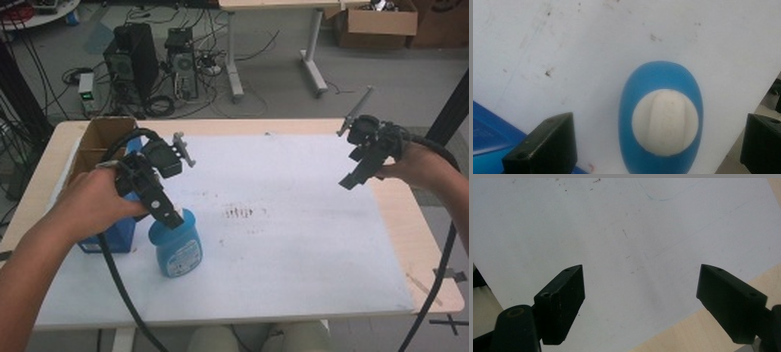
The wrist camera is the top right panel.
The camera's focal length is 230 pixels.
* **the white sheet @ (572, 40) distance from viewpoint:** 29cm
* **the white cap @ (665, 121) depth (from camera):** 10cm
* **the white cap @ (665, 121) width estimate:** 3cm
